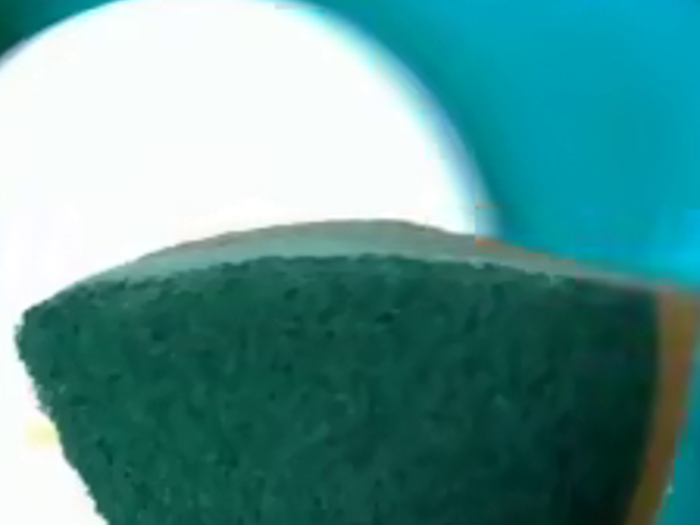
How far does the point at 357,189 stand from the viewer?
0.243m

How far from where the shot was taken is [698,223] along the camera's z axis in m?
0.211

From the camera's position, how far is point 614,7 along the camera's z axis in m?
0.230

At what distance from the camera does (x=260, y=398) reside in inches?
3.22

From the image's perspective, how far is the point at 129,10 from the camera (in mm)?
276

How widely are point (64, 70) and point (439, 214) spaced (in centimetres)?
11.6

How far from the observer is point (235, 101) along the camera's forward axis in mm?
262

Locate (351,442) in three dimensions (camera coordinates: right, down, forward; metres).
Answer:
(0.000, 0.014, 0.079)

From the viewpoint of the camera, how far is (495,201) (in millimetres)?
233

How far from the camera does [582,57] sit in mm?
231

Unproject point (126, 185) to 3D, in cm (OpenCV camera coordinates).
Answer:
(-5.9, -2.0, 27.4)

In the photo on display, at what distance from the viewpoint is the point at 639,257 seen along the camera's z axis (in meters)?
0.215

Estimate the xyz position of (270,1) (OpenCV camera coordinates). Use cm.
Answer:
(-2.0, -6.5, 26.4)
